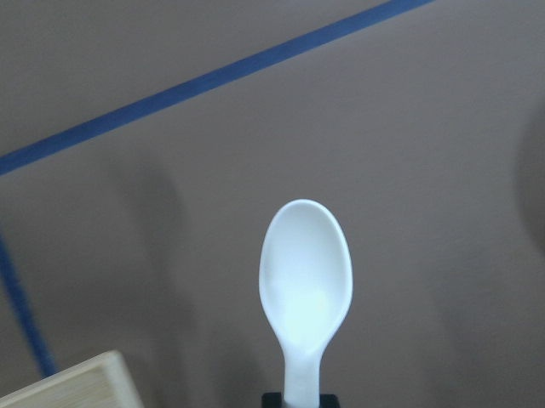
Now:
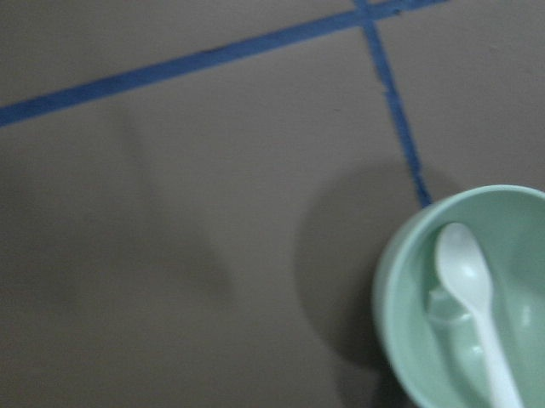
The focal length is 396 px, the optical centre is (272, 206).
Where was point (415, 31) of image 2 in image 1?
out of view
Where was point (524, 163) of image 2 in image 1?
out of view
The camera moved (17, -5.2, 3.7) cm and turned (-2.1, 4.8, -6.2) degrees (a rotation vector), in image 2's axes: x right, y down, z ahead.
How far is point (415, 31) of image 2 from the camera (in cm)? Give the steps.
In image 1: out of view, so can't triangulate
Depth by eye ≈ 25.2 cm
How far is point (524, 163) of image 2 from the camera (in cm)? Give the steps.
In image 1: out of view, so can't triangulate
Depth by eye ≈ 26.9 cm
